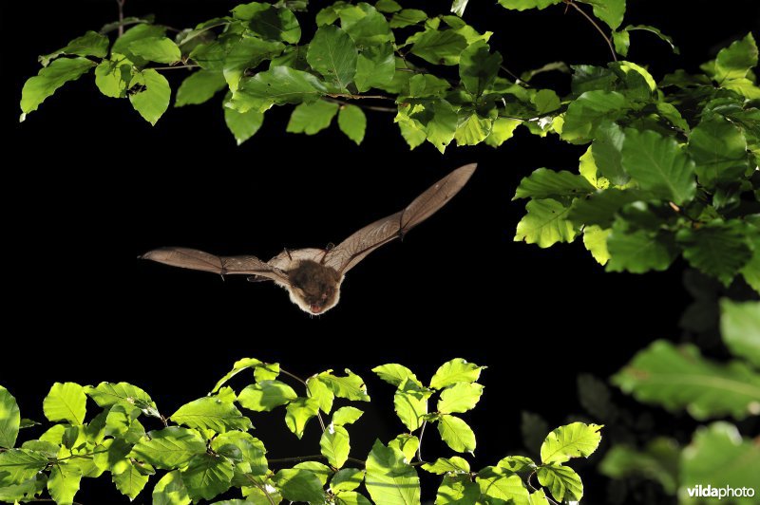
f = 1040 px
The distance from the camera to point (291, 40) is 740 mm.
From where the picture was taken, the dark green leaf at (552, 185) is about 663 mm away.
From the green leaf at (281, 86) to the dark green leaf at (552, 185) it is 191 mm.
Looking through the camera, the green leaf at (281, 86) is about 695 mm away.
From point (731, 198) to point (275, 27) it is 337 mm.
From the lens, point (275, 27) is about 742 mm away.
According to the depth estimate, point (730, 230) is 552 mm from the camera.
